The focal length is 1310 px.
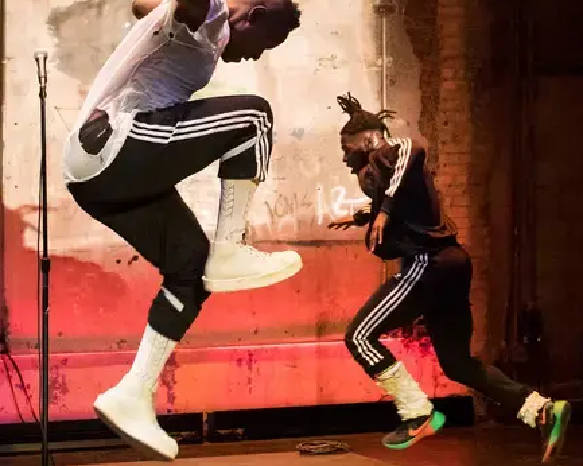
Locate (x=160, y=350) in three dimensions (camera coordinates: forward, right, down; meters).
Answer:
(4.29, -0.43, 0.38)

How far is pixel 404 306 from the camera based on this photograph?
235 inches

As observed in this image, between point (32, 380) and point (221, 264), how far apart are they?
5.24m

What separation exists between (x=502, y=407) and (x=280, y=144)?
2652 mm

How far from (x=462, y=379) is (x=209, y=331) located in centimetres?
375

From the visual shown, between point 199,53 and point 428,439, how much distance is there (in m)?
5.92

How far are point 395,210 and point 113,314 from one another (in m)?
3.90

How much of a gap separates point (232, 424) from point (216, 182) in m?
1.76

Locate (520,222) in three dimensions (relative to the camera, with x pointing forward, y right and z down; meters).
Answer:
(10.10, 1.76, -0.08)

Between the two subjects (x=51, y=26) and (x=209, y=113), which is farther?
(x=51, y=26)

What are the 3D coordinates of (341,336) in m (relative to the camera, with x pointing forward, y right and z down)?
(9.71, 0.37, 0.76)

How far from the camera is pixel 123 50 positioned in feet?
13.3

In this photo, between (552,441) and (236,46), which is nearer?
(236,46)

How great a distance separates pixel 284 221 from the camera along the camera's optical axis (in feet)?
31.0

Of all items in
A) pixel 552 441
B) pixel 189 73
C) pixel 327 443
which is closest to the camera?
pixel 189 73

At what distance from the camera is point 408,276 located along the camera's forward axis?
19.6 ft

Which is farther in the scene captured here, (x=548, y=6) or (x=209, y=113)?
(x=548, y=6)

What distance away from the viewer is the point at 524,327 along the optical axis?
33.1ft

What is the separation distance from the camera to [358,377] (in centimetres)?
974

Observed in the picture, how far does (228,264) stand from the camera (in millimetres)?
4133

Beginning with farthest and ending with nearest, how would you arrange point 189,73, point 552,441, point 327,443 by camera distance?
1. point 327,443
2. point 552,441
3. point 189,73

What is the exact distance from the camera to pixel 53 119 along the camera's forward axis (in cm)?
901

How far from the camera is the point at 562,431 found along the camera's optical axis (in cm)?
625
